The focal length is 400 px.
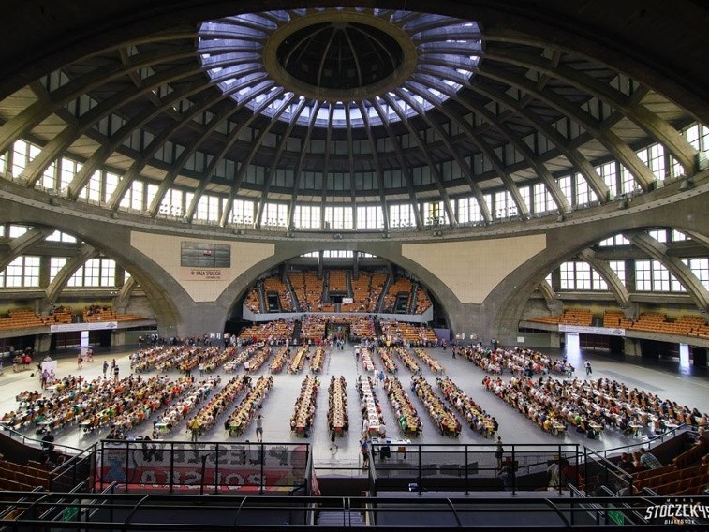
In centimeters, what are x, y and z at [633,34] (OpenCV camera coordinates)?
(566, -471, 829)

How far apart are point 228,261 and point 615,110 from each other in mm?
33521

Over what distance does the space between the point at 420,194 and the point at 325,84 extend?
712 inches

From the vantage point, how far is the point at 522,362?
1111 inches

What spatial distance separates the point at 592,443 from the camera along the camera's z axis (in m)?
15.6

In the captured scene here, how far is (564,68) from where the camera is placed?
21563mm

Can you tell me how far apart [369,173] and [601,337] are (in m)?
28.4

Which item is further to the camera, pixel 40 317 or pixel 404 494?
pixel 40 317

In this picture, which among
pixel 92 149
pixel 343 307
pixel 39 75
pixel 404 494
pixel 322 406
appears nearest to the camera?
pixel 404 494

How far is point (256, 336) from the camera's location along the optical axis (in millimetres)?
38040

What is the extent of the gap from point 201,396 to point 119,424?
4.85 meters

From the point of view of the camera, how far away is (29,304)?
3257 centimetres

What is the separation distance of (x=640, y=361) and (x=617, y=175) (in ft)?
48.7

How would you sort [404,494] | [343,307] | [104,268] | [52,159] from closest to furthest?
1. [404,494]
2. [52,159]
3. [104,268]
4. [343,307]

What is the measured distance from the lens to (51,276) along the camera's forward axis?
3349cm

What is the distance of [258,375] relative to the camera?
25.6 metres

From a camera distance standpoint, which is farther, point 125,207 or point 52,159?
point 125,207

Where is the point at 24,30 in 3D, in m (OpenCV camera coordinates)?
(-6.40, -4.57, 7.47)

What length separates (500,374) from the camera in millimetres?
26920

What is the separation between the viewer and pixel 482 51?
72.4ft

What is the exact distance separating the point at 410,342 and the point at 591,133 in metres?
21.8

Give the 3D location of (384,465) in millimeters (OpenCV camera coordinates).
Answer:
(786, 5328, 10670)
